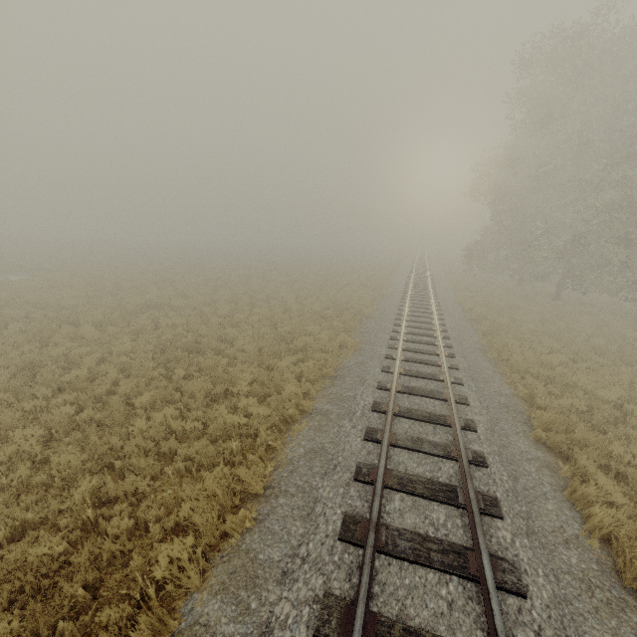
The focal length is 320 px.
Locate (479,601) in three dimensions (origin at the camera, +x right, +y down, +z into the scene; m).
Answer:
(2.04, 3.60, 4.05)

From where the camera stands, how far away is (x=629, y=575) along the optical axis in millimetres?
4477

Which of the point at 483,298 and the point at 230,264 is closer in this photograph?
the point at 483,298

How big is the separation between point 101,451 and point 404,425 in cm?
671

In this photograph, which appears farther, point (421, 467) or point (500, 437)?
point (500, 437)

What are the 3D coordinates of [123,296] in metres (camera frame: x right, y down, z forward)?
(-12.04, -1.39, 19.70)

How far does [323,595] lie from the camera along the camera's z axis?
3.98 metres

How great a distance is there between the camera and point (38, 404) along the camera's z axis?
8305 millimetres

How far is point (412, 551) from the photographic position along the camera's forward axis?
4.57 meters

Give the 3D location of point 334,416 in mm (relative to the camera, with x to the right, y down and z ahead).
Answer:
(418, 2496, 8109)

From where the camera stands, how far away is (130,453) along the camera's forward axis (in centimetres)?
668

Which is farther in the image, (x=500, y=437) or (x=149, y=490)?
(x=500, y=437)

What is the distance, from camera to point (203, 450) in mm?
6812

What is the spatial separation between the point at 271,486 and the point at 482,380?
7818 millimetres

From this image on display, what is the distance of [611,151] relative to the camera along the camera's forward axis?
18.4 metres

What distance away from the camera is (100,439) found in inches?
289

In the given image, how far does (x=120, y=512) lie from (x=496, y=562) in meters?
6.09

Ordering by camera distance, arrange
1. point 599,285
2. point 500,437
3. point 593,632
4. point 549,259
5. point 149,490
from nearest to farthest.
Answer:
point 593,632
point 149,490
point 500,437
point 599,285
point 549,259

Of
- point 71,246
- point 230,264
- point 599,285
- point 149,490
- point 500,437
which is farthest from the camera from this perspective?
point 71,246

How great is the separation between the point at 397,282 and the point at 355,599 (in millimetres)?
27323

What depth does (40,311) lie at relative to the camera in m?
15.1
